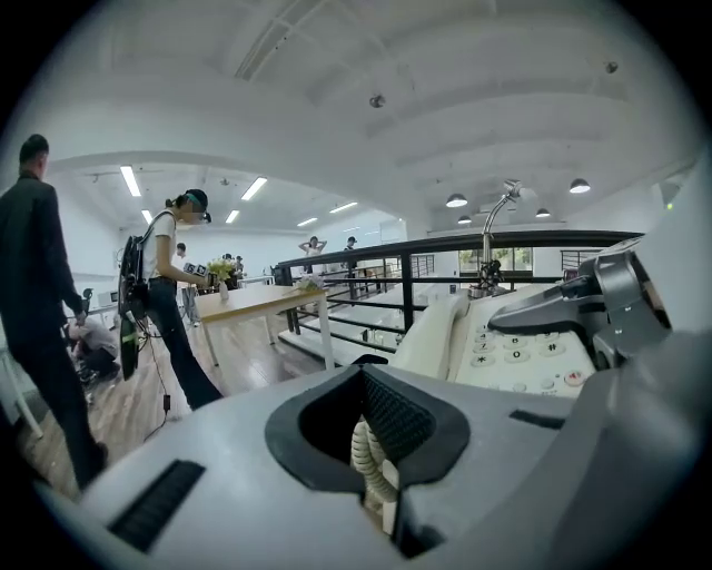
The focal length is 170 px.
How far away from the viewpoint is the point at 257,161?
1565mm

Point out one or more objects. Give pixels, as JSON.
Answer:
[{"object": "coiled cord", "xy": [368, 457]}]

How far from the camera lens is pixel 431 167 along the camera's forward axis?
4.244 meters

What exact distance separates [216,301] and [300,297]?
66.3cm

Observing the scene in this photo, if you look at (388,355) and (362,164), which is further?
(362,164)

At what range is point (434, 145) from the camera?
3.294 meters

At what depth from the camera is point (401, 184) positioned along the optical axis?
14.936 feet

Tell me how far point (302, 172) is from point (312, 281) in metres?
1.916

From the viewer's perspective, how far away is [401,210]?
15.327ft

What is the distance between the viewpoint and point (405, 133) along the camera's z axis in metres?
2.963

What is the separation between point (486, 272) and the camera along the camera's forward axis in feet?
1.840

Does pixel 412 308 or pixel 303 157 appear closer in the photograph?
pixel 412 308

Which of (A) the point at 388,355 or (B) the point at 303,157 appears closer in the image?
(A) the point at 388,355

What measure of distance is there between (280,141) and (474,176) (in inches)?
231.51

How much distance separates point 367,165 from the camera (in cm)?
325.0

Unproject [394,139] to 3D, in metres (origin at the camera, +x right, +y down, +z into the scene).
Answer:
(0.864, -3.405, 3.207)

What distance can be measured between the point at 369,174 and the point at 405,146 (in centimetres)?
136.1

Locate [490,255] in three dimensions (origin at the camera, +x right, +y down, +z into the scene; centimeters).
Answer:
(52.4, -11.1, 56.1)
